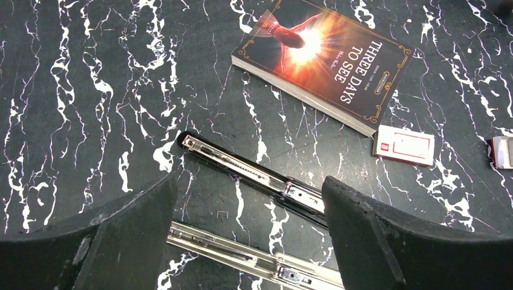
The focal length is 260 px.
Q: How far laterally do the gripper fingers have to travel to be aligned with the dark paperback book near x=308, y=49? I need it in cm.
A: Right: 8.0 cm
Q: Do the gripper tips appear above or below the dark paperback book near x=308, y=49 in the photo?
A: Below
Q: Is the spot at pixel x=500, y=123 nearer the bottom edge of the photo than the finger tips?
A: No
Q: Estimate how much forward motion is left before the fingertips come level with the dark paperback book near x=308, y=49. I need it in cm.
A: 24.7 cm
